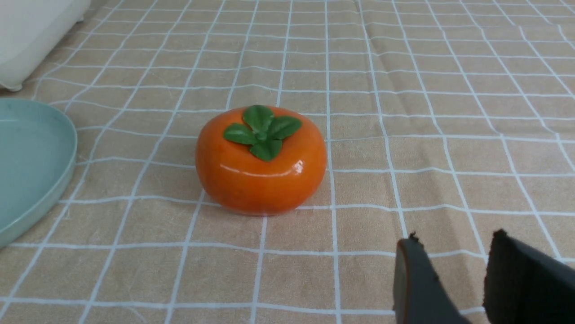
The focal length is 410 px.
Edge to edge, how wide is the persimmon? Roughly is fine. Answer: It measures about 87 millimeters.
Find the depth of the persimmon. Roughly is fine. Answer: About 261 millimeters from the camera.
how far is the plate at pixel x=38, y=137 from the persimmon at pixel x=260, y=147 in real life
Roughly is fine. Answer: Approximately 217 millimeters.
